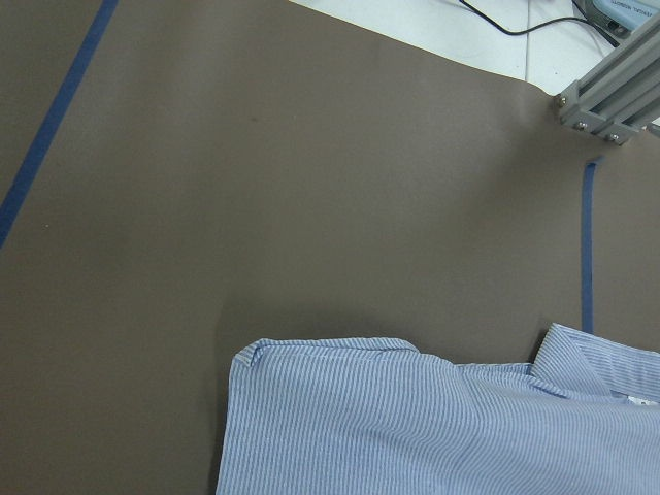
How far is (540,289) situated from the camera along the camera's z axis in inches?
14.17

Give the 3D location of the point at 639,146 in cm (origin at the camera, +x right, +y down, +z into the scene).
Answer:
(28.1, -9.4, 43.4)

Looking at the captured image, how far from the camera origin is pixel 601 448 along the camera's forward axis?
0.328 metres

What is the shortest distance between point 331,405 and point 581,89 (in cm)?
32.6

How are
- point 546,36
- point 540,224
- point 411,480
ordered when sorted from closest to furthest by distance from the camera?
point 411,480 < point 540,224 < point 546,36

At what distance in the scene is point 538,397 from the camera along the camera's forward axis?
325 mm

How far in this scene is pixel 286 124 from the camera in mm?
347

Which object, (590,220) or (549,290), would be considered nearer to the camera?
(549,290)

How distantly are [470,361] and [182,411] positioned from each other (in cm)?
18.9

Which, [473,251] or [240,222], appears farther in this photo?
[473,251]

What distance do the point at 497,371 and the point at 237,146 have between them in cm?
23.6

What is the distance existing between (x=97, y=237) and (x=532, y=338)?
30.0 cm

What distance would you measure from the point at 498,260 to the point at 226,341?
206 mm

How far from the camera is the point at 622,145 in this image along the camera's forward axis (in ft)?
1.406

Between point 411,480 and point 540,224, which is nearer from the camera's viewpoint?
point 411,480

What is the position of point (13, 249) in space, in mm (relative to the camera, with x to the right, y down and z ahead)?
(-181, -1, 274)

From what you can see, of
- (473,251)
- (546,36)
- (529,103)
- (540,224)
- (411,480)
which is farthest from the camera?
(546,36)

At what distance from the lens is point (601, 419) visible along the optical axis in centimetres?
33.4

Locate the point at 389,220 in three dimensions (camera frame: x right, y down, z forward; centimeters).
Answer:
(4.2, -2.2, 34.4)

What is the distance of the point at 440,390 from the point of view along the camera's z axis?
0.288m

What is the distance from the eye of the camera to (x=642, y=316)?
37.7 cm

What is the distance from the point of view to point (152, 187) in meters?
0.307

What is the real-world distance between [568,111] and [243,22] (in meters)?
0.275
